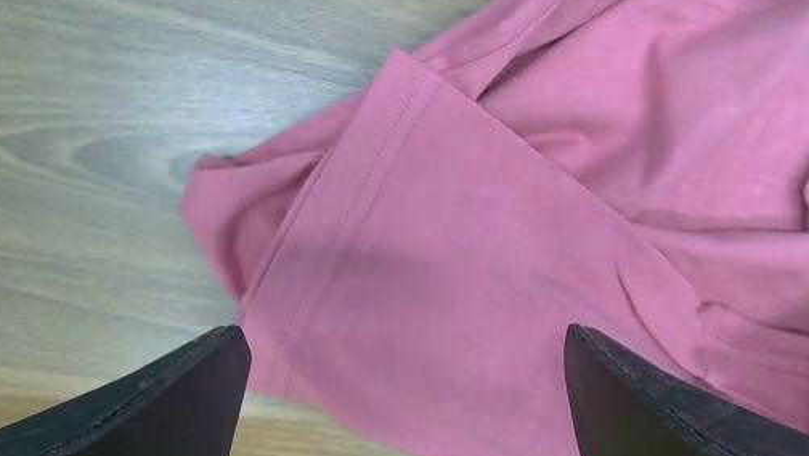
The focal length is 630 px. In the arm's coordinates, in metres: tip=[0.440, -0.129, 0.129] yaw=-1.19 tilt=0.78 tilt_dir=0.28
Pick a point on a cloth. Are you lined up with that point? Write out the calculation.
Cloth: pixel (684, 164)
Where the gripper would land if lowered straight down: (392, 286)
Offset right in the picture: about 0.121 m
Offset up in the picture: about 0.045 m
Picture right, in the arm's axes = (cos(yaw), sin(yaw)) = (cos(-1.19), sin(-1.19)) = (0.372, -0.928)
Picture up, in the arm's axes = (-sin(yaw), cos(yaw)) = (0.928, 0.372)
Move = offset right * picture right + offset up * picture up = 0.121 * (0.372, -0.928) + 0.045 * (0.928, 0.372) = (0.087, -0.096) m
New position = tip + move = (0.440, -0.129) + (0.087, -0.096) = (0.527, -0.225) m
Distance to move = sqrt(0.087^2 + (-0.096)^2) = 0.130 m
Lined up (within 0.02 m)? 0.130 >= 0.02, so no
